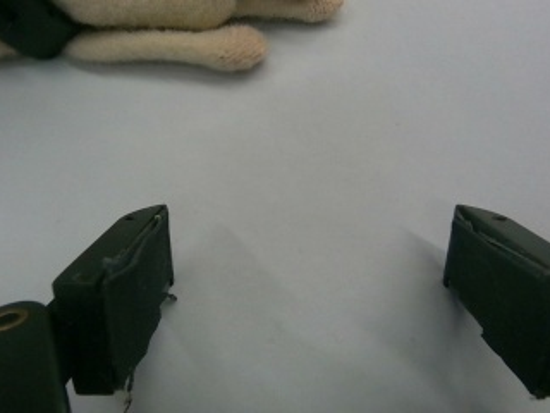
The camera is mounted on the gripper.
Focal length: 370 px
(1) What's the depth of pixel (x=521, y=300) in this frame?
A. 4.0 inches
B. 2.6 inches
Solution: B
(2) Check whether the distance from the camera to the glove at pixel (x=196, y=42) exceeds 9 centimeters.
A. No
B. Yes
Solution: B
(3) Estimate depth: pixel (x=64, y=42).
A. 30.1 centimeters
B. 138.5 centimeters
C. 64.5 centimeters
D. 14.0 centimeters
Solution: D
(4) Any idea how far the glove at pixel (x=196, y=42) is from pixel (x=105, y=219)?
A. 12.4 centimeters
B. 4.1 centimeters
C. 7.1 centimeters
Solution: C
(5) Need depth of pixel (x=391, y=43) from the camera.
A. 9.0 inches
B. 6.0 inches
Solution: B
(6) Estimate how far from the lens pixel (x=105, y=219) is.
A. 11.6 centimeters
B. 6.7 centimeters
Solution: A
